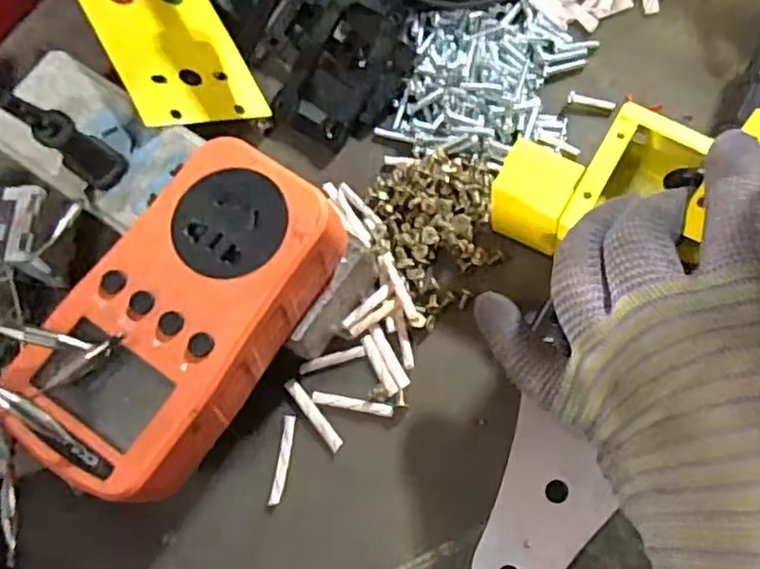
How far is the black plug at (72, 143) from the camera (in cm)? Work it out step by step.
Endpoints: (6, 94), (107, 190)
True size ≈ 5.5 cm
Size in the image = √((107 − 6)² + (190 − 94)²) = 139 px
Focal length ≈ 650 px
Distance from the camera = focal length × true size / size in the image = 650 × 5.5 / 139 = 25.7 cm
